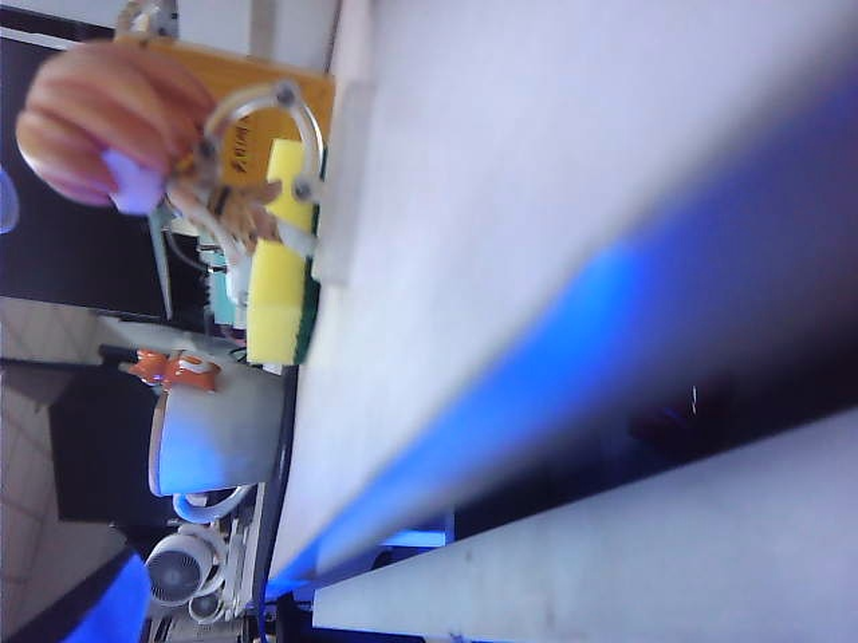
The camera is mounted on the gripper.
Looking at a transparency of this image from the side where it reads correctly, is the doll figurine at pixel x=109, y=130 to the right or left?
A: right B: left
B

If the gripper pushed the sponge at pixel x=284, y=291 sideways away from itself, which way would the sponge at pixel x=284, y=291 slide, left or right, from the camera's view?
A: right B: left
B

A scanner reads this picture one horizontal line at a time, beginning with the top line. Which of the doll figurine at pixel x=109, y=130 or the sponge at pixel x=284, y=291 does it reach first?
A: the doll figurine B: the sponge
A

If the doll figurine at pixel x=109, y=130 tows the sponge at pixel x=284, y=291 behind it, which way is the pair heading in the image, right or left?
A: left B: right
A

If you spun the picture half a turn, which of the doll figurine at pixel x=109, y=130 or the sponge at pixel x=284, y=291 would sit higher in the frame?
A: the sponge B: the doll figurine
A

